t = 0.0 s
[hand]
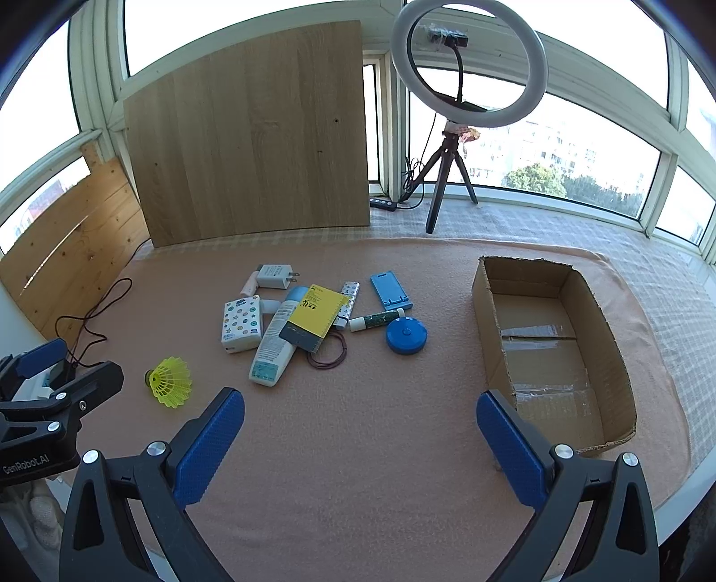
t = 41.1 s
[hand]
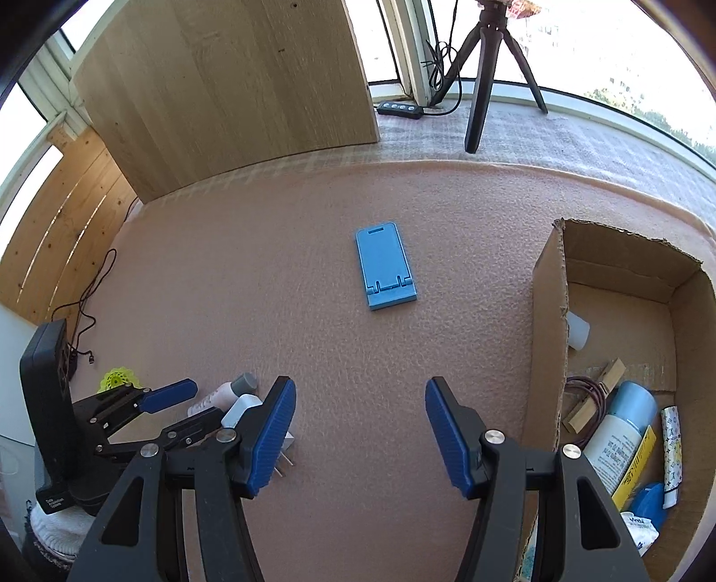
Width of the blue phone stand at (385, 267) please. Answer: I'd say 3.7 cm.
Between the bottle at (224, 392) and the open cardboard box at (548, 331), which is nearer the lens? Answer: The open cardboard box, it seems.
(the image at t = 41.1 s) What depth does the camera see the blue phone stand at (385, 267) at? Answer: 21.2 cm from the camera.
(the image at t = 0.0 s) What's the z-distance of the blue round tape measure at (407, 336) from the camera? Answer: Approximately 32.2 cm.
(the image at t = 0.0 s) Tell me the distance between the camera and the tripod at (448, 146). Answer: Looks like 42.7 cm.
